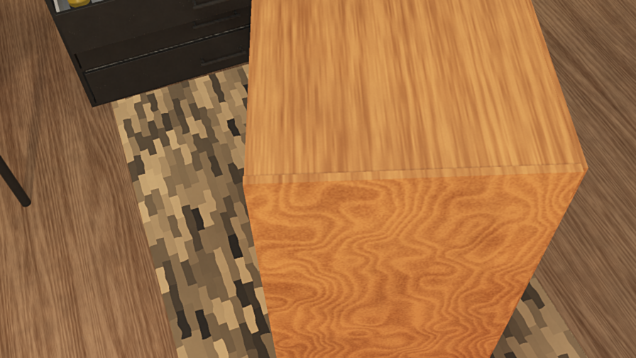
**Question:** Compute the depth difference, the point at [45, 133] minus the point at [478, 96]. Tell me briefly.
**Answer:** About 64.5 inches further away.

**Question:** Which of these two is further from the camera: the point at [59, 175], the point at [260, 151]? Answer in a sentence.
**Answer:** That would be the point at [59, 175].

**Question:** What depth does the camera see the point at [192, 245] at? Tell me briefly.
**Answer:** Estimated at 38.3 inches.

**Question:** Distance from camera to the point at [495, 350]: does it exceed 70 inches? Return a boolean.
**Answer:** False

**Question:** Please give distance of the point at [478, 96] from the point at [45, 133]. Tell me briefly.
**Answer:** Roughly 74.8 inches in a straight line.

